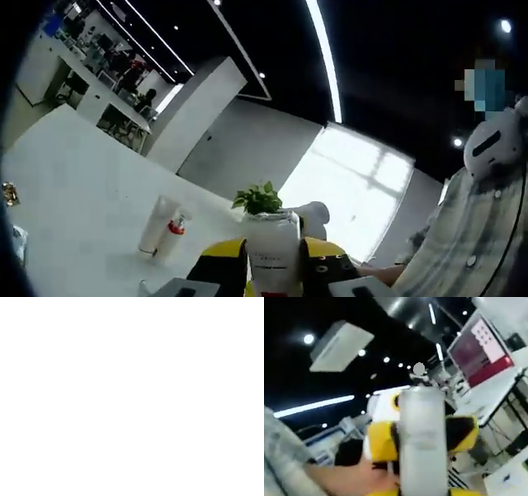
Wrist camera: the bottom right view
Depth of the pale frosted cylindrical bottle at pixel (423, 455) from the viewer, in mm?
97 millimeters
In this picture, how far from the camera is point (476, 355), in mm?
614 millimeters
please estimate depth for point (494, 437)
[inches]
62.6 inches
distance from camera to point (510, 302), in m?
3.182 meters
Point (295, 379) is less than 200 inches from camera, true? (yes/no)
yes
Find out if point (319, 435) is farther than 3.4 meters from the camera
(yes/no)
yes
